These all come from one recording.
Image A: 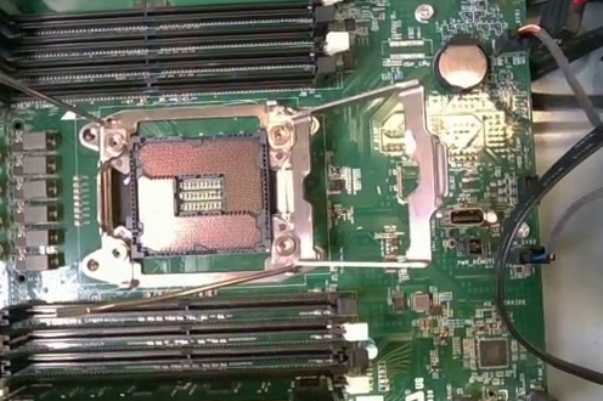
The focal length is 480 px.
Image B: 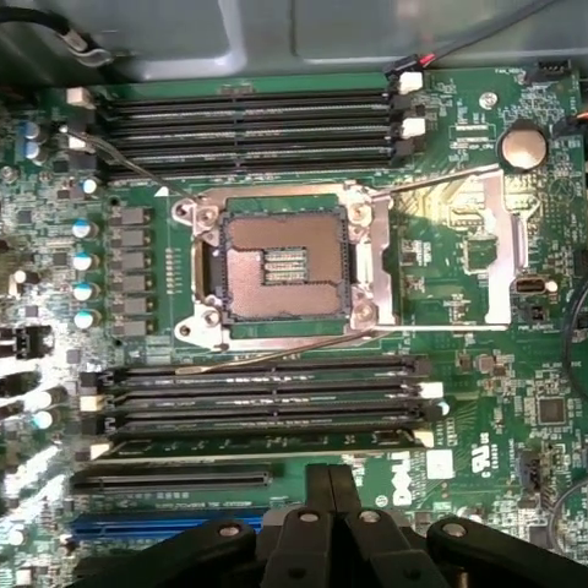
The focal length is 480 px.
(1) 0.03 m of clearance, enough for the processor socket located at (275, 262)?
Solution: nope
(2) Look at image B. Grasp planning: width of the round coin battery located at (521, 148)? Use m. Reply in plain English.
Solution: My estimate is 0.023 m.
